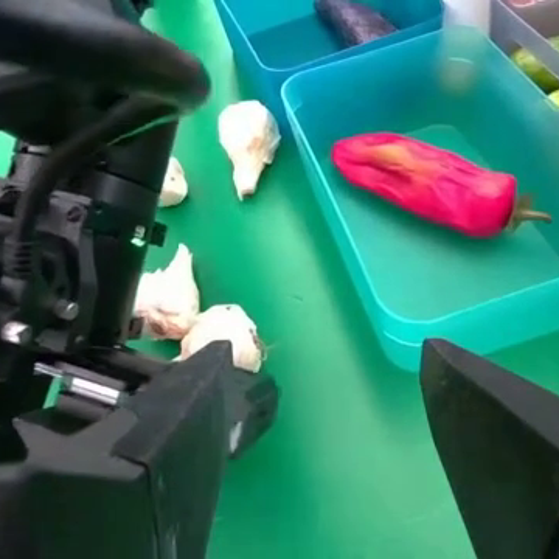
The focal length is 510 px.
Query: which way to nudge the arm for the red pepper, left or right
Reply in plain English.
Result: Aligning the TCP with the red pepper requires a shift to the right.
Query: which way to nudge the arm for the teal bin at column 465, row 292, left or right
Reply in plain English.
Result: Aligning the TCP with the teal bin requires a shift to the right.
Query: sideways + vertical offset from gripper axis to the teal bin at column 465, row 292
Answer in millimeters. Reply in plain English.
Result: To center the teal bin at column 465, row 292 on the tool axis, the gripper moves 92mm to the right and 47mm down.
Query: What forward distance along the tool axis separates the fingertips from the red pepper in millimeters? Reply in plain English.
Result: Depth-wise, along the approach, the red pepper lies in front of the fingers by 191mm.
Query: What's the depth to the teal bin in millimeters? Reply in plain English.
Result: The range from the camera to the teal bin is 274mm.
